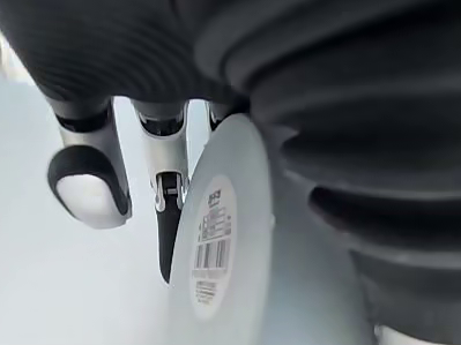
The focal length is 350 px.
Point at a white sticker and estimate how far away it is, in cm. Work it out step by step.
Location: (212, 263)
Edge pixels: (203, 319), (224, 175)
Apparent size = √((224 − 203)² + (319 − 175)²) = 146 px
Real size ≈ 3.9 cm
Distance = focal length × real size ÷ apparent size = 350 × 3.9 ÷ 146 = 9.3 cm
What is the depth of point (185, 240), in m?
0.115
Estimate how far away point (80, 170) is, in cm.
11.6
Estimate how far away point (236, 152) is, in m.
0.087
